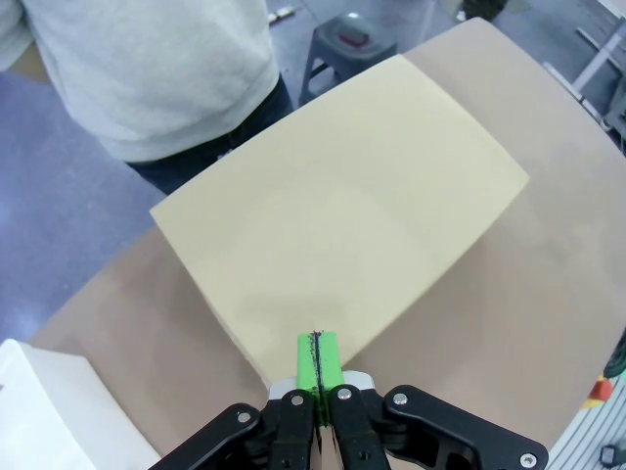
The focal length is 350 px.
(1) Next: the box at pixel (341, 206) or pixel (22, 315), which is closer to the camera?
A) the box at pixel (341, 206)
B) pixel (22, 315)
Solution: A)
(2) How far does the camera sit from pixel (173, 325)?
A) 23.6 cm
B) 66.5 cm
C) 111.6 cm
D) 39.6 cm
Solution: D)
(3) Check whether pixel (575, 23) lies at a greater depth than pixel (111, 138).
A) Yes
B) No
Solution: A)
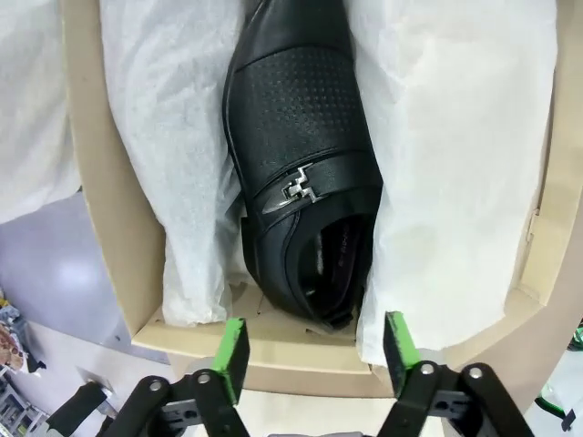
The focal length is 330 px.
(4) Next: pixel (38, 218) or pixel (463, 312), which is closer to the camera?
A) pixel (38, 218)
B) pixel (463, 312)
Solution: B)
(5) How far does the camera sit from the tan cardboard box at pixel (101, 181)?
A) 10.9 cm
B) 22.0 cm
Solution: B)
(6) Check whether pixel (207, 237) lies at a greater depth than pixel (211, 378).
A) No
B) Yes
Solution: B)
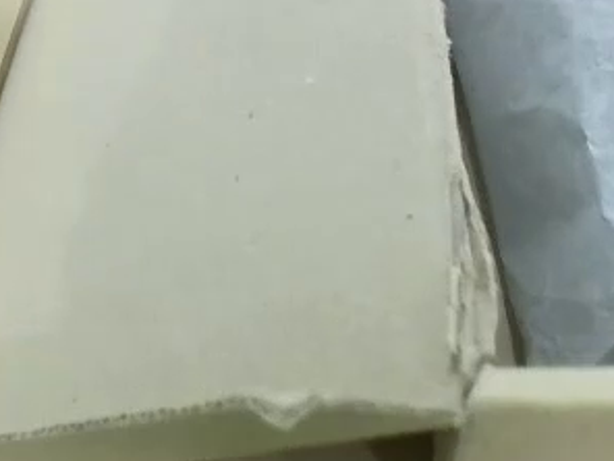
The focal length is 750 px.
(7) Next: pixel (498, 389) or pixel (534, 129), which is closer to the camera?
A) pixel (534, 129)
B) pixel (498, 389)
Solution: B)
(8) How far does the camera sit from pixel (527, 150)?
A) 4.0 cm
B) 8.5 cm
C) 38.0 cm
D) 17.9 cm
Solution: D)
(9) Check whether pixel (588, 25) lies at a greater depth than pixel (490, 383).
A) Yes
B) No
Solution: A)
